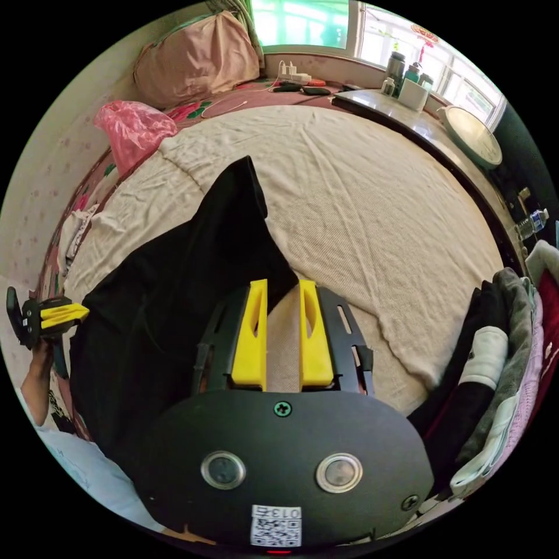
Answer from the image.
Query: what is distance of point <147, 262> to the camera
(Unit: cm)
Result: 17.4 cm
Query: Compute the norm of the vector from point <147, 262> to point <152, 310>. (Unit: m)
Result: 0.066 m
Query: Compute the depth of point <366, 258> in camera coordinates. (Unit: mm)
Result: 173 mm
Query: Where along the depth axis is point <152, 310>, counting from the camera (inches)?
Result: 6.5 in
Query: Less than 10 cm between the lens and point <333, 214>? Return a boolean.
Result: False
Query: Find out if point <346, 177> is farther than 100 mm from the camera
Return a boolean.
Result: True
